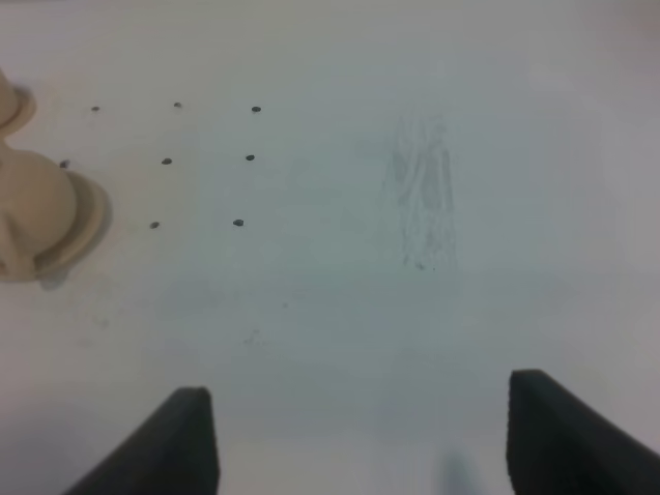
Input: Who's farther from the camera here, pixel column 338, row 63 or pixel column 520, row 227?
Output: Pixel column 338, row 63.
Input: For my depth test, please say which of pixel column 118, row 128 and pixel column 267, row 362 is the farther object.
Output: Pixel column 118, row 128.
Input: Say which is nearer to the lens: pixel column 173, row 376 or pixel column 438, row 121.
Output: Pixel column 173, row 376.
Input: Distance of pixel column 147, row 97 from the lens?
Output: About 57.2 centimetres.
